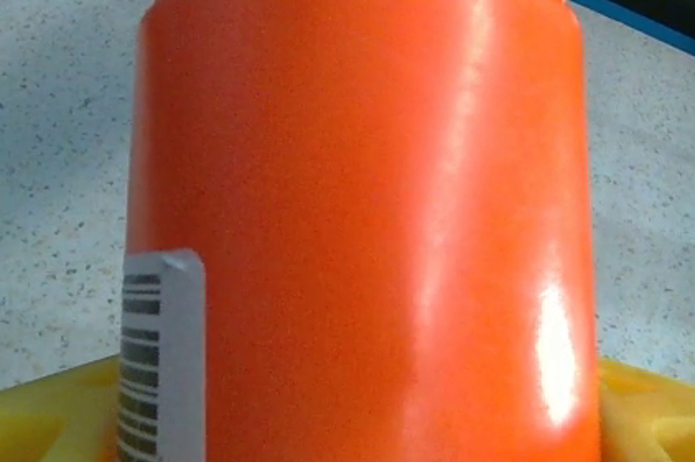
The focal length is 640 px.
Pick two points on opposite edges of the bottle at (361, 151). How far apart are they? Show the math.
True size ≈ 4.7 cm
Opposite edges: (132, 151), (587, 151)
Size in the image = 587 − 132 = 455 px
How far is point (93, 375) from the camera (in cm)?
8.1
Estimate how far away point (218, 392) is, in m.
0.053
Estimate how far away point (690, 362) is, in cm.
35.0
